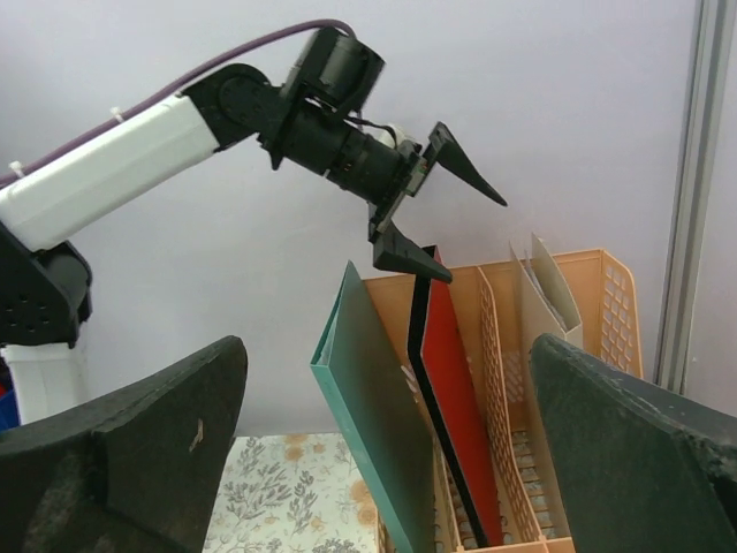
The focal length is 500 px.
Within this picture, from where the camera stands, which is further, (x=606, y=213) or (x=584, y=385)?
(x=606, y=213)

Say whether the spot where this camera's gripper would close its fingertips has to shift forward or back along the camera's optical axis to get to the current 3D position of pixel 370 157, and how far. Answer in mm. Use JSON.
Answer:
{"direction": "forward", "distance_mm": 311}

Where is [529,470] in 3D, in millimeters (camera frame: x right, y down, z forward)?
(217, 261, 656)

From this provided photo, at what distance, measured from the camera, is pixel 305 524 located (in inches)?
24.88

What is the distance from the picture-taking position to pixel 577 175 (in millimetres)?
647

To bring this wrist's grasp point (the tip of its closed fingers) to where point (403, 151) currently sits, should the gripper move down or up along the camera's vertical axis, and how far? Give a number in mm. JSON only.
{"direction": "up", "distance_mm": 138}

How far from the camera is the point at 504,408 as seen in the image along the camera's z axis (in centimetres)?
56.8

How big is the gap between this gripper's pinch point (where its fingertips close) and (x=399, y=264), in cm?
33.5

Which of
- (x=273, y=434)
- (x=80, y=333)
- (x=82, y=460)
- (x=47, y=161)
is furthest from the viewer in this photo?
(x=273, y=434)

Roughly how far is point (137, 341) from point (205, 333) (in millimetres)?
118

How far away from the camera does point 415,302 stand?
485 millimetres

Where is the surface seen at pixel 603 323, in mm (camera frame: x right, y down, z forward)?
(309, 61, 637)

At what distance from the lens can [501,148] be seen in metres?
0.64

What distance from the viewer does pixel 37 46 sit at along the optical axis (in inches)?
25.72

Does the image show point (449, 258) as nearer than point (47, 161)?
No

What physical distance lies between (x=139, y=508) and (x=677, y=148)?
2.361ft

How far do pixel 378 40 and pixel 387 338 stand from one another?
14.59 inches

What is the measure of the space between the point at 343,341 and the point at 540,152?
0.38m

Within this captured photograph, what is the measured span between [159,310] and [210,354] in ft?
2.38

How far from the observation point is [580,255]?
0.62 metres

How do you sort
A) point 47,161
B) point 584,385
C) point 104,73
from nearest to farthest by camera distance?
point 584,385
point 47,161
point 104,73

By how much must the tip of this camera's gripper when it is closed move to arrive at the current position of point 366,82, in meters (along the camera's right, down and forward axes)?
(-0.007, -0.193, 0.297)

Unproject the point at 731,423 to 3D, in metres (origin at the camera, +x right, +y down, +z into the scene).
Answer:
(0.059, 0.024, 0.077)

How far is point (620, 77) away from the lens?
59.7 cm

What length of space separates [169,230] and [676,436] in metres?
0.75

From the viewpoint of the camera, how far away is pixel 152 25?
62.9 centimetres

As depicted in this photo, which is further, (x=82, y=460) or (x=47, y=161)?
(x=47, y=161)
